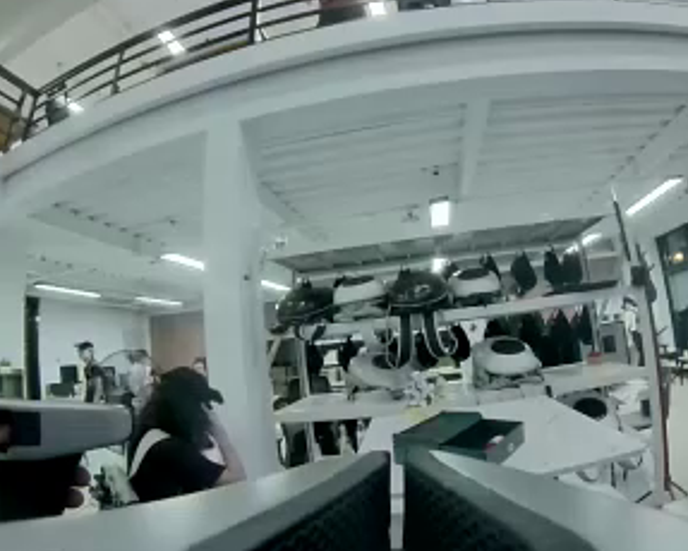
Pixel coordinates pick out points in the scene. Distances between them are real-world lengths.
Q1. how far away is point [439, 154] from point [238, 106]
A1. 1.68 meters

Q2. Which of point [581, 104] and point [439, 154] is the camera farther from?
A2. Point [439, 154]

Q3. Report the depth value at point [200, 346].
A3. 5.49 meters

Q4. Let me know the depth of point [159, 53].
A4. 2.55 meters

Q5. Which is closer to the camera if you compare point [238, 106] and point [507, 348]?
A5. Point [507, 348]

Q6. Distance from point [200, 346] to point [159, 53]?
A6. 4.12 meters

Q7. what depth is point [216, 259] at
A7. 1.86 meters

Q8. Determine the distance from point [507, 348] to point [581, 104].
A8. 1.93 meters

